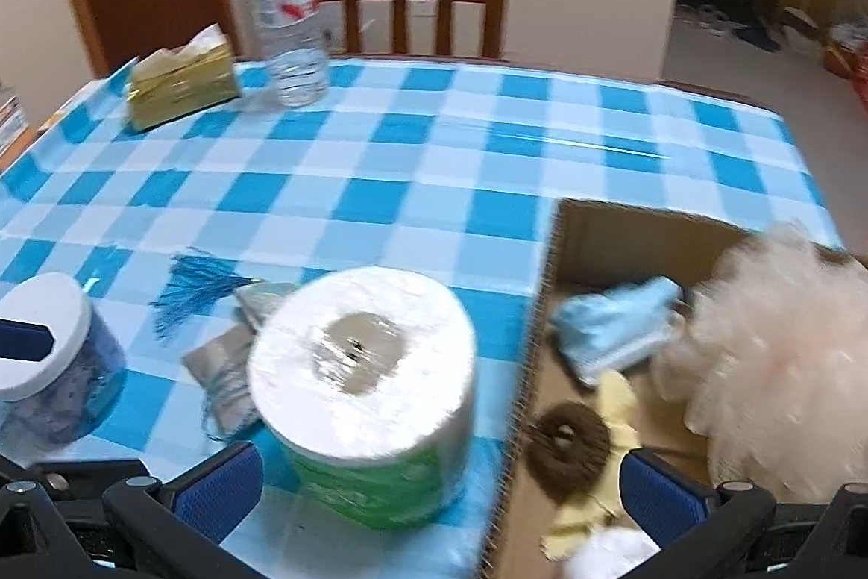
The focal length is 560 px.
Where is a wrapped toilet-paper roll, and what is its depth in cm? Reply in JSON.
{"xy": [366, 377], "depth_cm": 22.8}
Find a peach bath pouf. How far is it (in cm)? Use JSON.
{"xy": [799, 377], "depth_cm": 21.0}
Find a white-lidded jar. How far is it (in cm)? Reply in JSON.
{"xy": [66, 377], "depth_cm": 28.8}
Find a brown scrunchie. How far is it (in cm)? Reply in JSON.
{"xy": [571, 445], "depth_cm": 27.6}
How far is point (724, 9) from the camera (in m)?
2.836
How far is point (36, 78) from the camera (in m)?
1.111
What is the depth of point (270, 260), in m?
0.415
